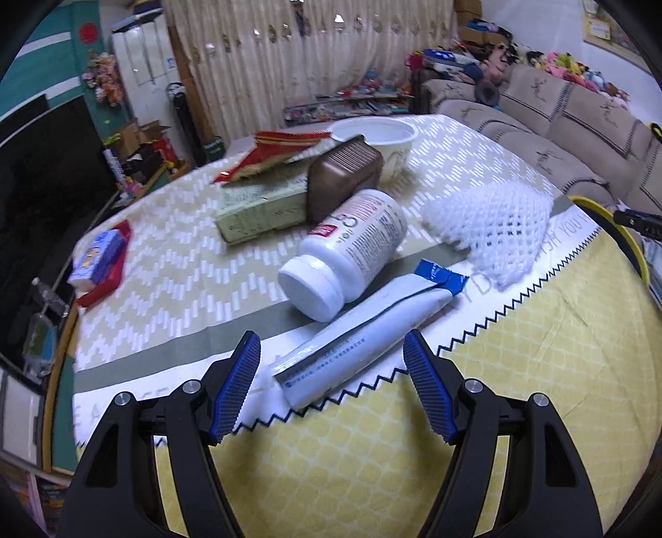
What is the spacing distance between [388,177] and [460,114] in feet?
5.643

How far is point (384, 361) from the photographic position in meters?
0.130

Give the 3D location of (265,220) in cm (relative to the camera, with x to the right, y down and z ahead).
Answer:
(-5.1, -4.2, 19.5)

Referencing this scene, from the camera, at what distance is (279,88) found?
2.041m

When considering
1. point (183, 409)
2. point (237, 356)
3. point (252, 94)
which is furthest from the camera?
point (252, 94)

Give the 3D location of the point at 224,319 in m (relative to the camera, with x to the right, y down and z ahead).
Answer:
(-0.070, 0.031, 0.159)

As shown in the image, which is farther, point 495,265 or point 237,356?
point 495,265

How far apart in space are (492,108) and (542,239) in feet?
6.410

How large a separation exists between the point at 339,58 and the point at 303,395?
2842 millimetres

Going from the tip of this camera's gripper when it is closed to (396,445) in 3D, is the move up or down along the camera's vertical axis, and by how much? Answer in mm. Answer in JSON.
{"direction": "down", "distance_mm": 49}

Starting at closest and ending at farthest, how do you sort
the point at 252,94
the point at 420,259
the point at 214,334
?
the point at 214,334 < the point at 420,259 < the point at 252,94

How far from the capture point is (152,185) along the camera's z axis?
135.8 centimetres

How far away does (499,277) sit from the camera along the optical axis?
0.504 ft

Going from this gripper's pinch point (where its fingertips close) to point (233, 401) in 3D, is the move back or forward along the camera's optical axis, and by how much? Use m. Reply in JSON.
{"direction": "back", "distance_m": 0.052}

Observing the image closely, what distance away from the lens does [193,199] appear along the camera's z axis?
0.832 ft

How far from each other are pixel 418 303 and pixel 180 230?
0.236 m

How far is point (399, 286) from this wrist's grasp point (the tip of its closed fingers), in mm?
48

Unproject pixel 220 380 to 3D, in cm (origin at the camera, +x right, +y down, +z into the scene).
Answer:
(-3.8, 3.7, 7.7)

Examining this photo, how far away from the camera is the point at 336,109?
6.605 ft

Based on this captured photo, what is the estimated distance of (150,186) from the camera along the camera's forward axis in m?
1.323

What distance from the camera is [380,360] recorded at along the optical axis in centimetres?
13.1

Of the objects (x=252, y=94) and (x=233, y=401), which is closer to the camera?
(x=233, y=401)

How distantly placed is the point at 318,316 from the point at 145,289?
0.547ft

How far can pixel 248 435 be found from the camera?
10.9 cm

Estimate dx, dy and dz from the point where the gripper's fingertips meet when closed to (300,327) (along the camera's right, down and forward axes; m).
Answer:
(-0.017, -0.002, 0.020)

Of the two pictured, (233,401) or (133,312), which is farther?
(133,312)

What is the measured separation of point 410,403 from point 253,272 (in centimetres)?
13.7
